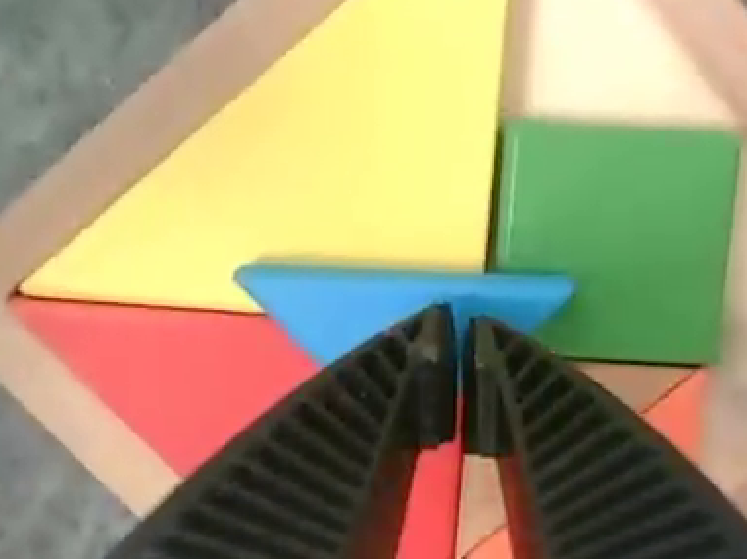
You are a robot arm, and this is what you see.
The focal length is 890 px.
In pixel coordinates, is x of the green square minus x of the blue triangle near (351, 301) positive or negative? positive
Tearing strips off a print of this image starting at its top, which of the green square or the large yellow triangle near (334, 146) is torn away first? the large yellow triangle
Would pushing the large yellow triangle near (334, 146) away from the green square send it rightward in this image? no
